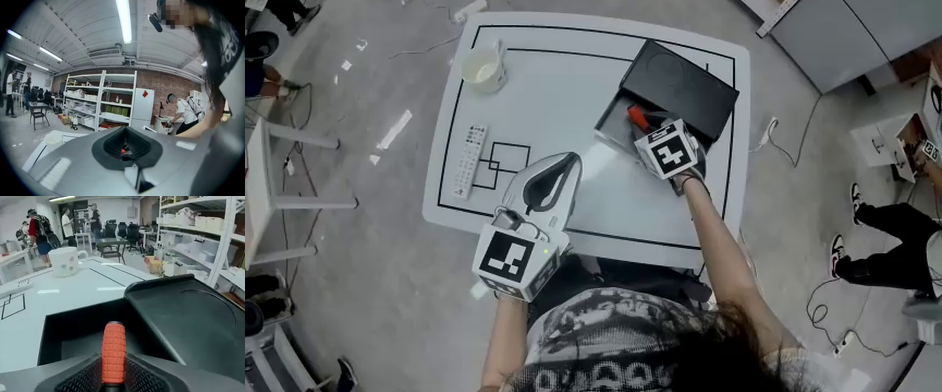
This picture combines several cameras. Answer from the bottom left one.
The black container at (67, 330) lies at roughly sixteen centimetres from the camera.
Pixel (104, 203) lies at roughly four hundred eighty-one centimetres from the camera.
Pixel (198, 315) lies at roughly thirteen centimetres from the camera.
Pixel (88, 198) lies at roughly four hundred fifty-nine centimetres from the camera.
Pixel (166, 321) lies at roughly twelve centimetres from the camera.
